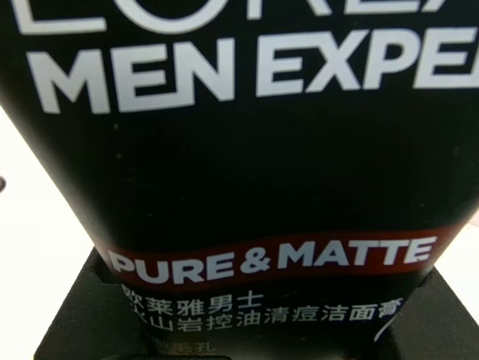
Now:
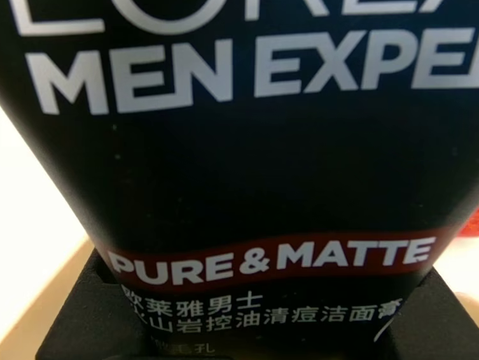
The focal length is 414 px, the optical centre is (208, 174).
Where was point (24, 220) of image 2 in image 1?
out of view
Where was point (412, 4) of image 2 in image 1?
on the gripper
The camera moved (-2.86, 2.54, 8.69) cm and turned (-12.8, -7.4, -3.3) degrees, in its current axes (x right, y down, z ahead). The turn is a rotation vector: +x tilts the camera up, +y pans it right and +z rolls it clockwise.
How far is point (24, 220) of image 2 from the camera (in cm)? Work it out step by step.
Same point in image 1: out of view, so can't triangulate
Depth by eye ≈ 27.1 cm
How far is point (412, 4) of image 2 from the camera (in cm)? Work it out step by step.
Same point in image 1: it moves with the camera, so can't triangulate
Depth by eye ≈ 5.4 cm
